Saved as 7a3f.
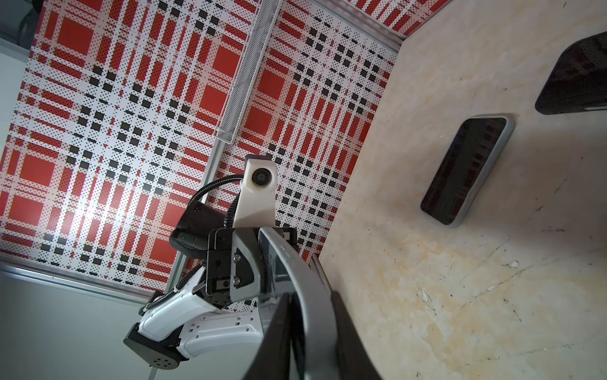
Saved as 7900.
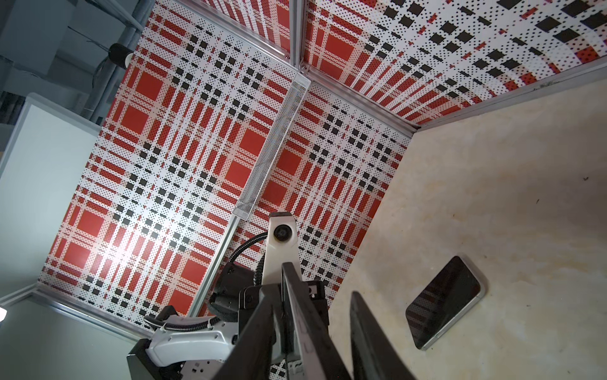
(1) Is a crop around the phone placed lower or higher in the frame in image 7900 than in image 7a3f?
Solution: Lower
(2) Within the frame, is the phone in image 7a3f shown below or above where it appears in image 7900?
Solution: Above
